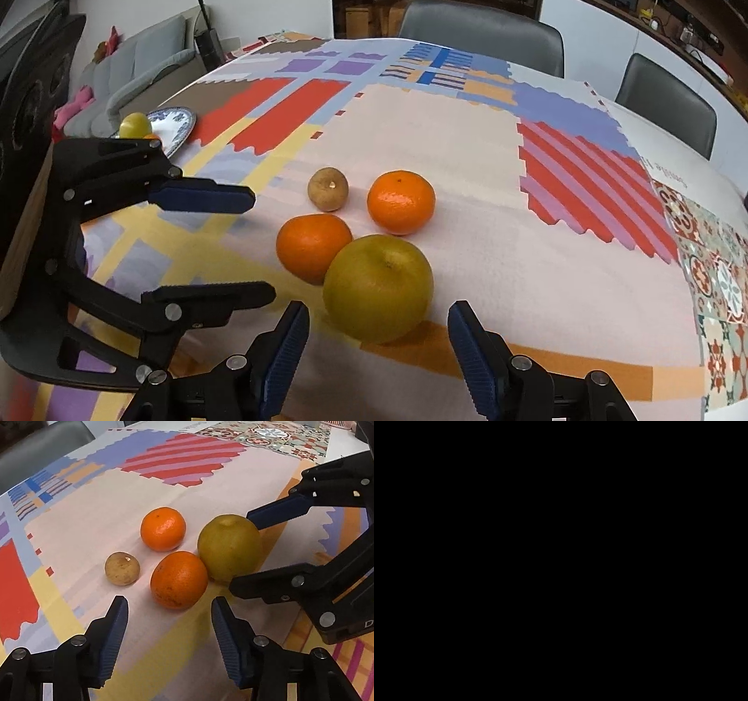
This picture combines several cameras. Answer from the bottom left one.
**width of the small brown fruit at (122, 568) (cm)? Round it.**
3 centimetres.

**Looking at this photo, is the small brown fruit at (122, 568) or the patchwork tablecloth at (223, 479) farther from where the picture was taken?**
The patchwork tablecloth.

